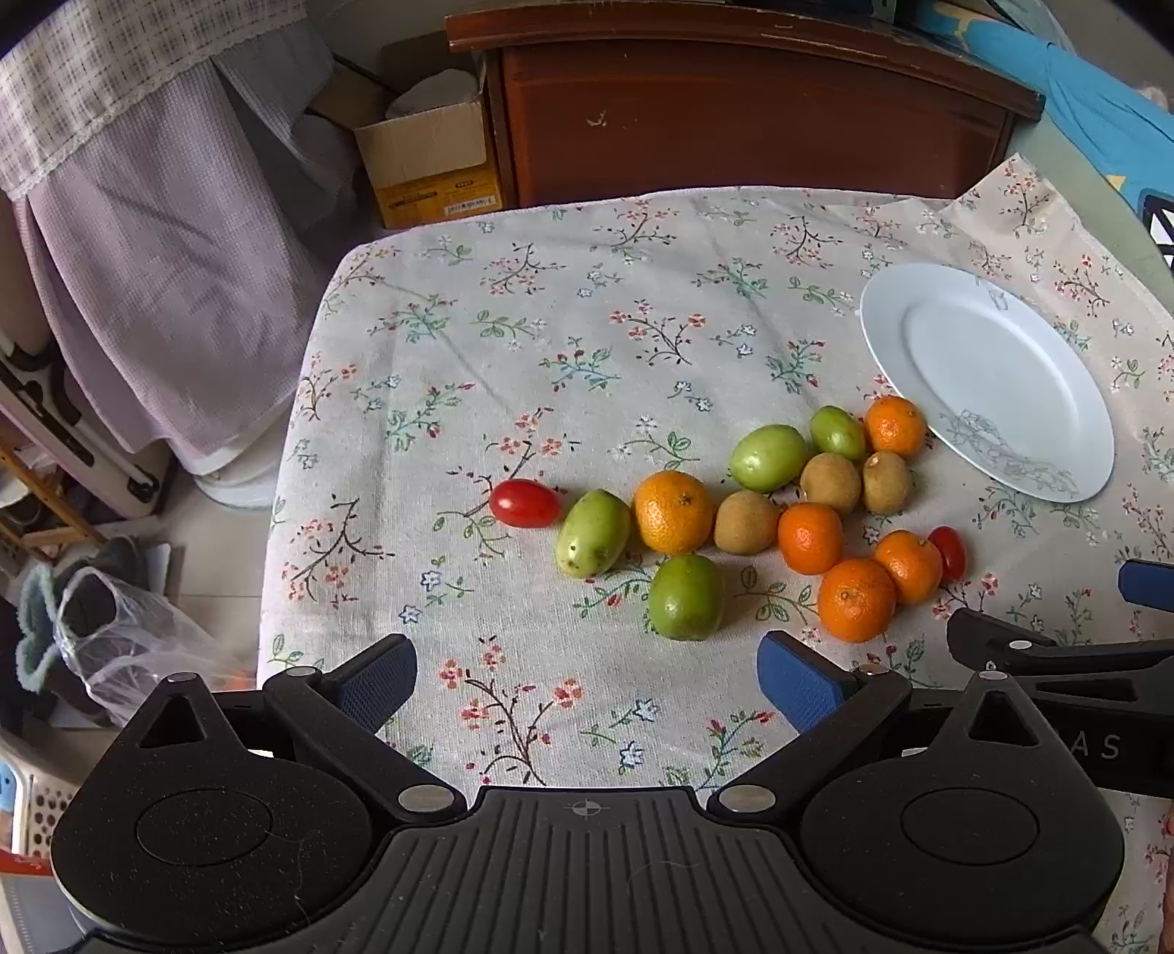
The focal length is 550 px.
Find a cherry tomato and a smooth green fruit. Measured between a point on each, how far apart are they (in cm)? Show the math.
Cherry tomato: at (519, 501), depth ≈ 22.5 cm
Smooth green fruit: at (593, 538), depth ≈ 20.9 cm
Offset in the image plane ≈ 3.3 cm
Depth offset = 22.5 − 20.9 = 1.6 cm
Straight-line distance = √(offset in the image plane² + depth offset²) = √(3.3² + 1.6²) = 3.7 cm
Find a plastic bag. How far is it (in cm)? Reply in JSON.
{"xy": [148, 641], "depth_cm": 38.7}
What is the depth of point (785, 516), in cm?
20.9
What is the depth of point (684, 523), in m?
0.210
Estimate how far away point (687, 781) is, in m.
0.178
